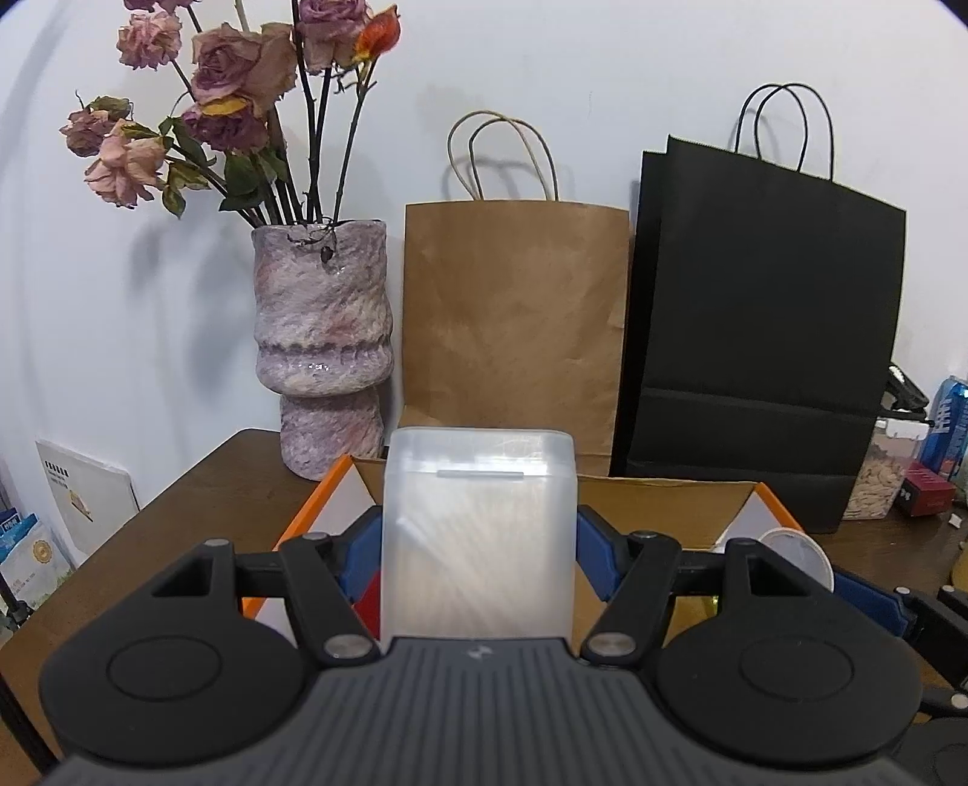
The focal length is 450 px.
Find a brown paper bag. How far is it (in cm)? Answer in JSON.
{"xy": [515, 326], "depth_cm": 38.9}
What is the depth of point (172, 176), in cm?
28.3
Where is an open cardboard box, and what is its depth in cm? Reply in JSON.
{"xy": [660, 490], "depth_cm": 32.4}
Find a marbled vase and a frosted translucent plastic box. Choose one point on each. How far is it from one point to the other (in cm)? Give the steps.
Marbled vase: at (324, 350), depth ~ 36.6 cm
Frosted translucent plastic box: at (480, 532), depth ~ 12.9 cm
Gap across the image ~ 15.7 cm
Depth gap = 36.6 - 12.9 = 23.7 cm
Distance = sqrt(gap across the image**2 + depth gap**2) = sqrt(15.7**2 + 23.7**2) = 28.4 cm
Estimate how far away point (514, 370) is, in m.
0.40
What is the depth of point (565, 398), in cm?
39.1
